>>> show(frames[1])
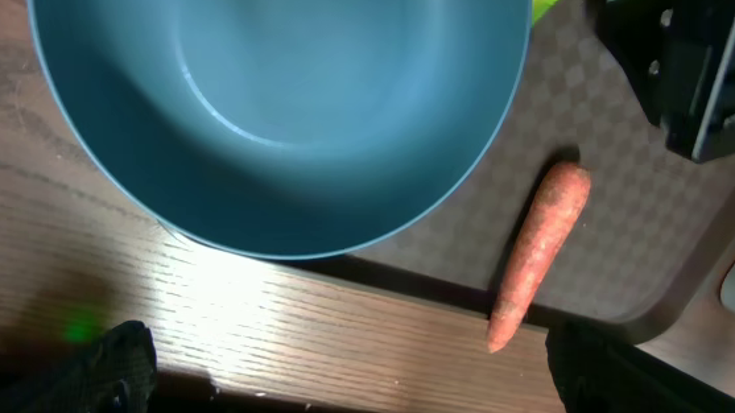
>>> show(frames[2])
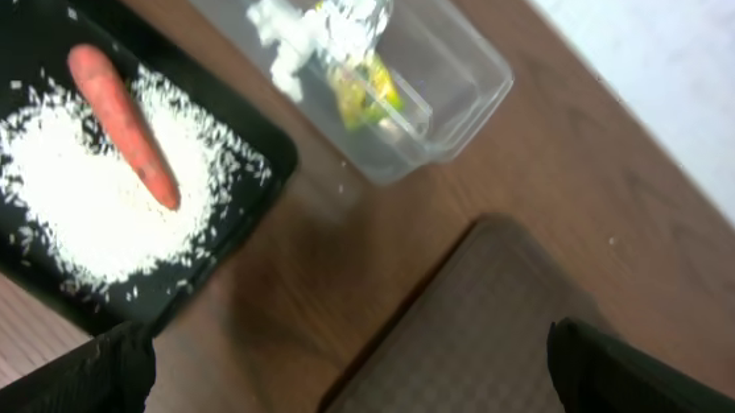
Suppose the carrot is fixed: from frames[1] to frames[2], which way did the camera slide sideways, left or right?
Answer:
right
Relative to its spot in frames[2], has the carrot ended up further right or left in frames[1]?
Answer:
right
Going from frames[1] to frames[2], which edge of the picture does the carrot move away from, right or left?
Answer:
right
